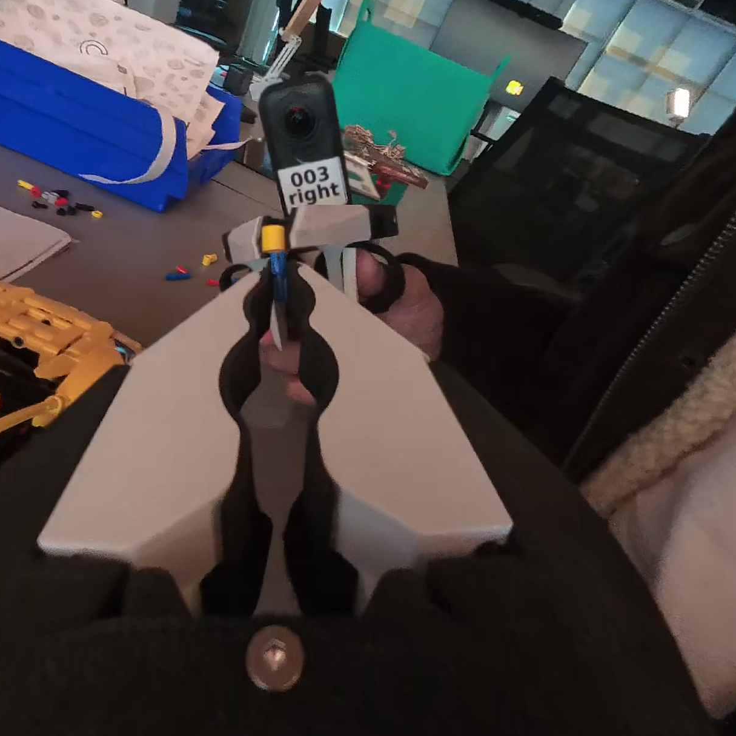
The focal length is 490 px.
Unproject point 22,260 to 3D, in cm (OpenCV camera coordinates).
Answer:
(-25.7, -7.9, 31.6)

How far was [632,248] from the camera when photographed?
0.328 metres

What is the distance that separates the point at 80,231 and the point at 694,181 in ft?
1.443

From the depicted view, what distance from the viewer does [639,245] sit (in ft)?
1.056

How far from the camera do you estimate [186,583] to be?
71mm

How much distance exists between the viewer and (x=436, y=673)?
0.054 m

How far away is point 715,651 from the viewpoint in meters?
0.196

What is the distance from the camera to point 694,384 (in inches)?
9.49

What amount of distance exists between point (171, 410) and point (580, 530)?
0.064 metres

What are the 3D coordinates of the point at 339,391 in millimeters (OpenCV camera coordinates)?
(-6, 4, 91)

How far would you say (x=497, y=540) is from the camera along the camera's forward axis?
0.072m

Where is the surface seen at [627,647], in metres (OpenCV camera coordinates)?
(0.027, 0.030, 0.063)

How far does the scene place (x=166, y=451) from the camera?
7.4 centimetres

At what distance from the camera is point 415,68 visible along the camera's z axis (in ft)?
3.971

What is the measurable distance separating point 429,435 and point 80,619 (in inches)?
2.17
